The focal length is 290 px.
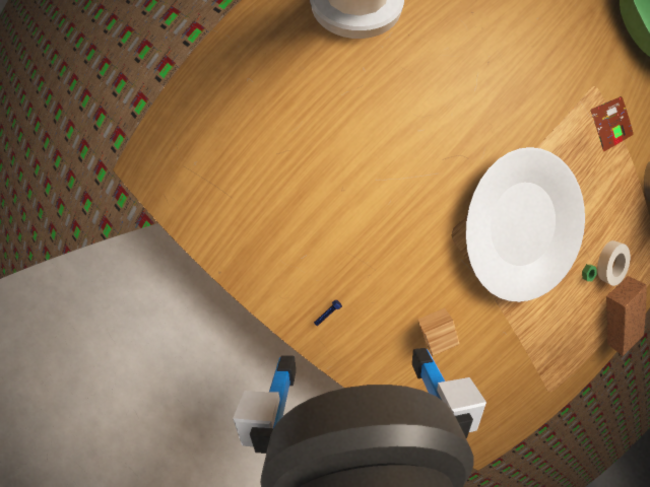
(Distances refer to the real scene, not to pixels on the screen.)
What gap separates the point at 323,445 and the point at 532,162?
290mm

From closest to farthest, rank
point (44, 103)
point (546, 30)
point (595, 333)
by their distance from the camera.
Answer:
point (546, 30) < point (595, 333) < point (44, 103)

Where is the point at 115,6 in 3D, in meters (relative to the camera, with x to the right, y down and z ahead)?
(-1.213, -1.372, 0.947)

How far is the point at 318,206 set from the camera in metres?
0.27

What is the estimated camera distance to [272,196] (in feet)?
0.88

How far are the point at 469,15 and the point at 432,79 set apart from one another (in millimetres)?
97

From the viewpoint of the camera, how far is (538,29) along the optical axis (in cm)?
19.8

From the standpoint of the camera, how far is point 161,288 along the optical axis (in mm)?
419

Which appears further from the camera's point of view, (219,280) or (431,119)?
(219,280)

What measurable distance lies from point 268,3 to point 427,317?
365 millimetres

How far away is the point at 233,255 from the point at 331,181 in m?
0.12

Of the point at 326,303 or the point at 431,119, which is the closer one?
the point at 431,119

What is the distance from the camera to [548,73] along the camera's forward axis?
21.1 centimetres

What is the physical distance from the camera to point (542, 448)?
4.648 ft

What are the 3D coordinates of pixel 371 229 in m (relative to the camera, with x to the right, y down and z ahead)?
(0.043, -0.013, 0.268)

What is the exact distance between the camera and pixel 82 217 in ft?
4.09

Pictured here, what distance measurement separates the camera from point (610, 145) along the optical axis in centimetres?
21.7
